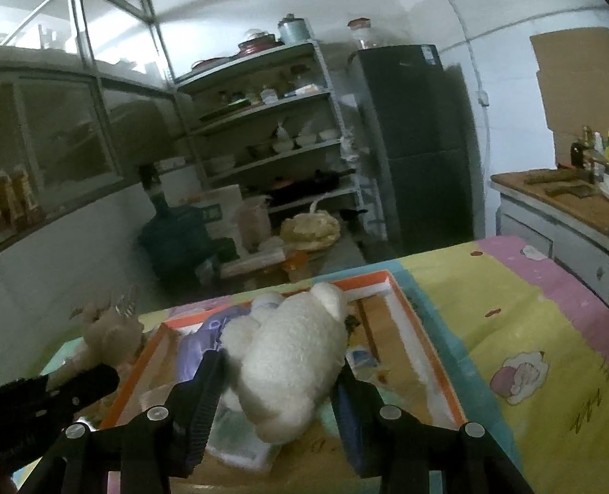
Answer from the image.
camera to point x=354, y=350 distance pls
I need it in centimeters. 21.8cm.
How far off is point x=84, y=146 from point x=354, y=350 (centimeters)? 122.0cm.
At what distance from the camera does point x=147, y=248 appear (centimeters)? 97.7cm.
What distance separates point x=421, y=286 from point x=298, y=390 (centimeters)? 28.4cm.
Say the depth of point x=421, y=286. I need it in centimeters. 32.8cm.
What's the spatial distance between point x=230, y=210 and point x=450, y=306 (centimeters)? 119.0cm.
